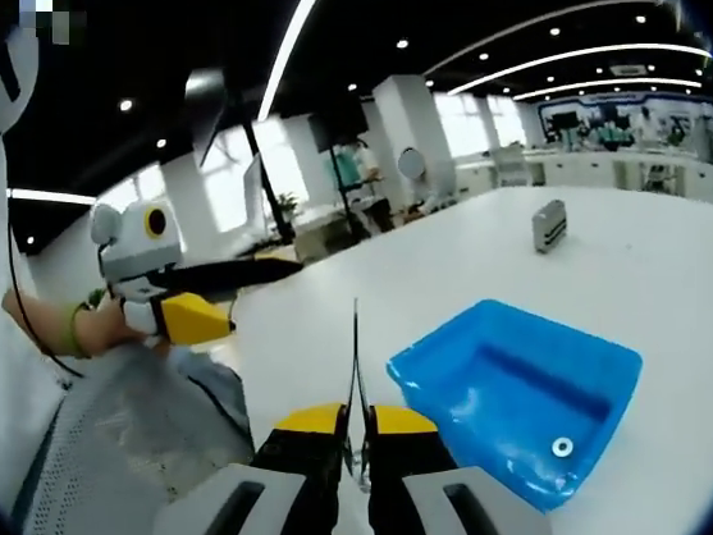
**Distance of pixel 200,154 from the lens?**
0.877 m.

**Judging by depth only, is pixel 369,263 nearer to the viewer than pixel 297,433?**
No.

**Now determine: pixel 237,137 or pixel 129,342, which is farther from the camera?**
Pixel 237,137.

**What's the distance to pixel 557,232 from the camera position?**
0.385 m.

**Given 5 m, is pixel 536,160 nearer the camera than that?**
Yes.

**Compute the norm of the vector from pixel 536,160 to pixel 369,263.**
2.639 m.

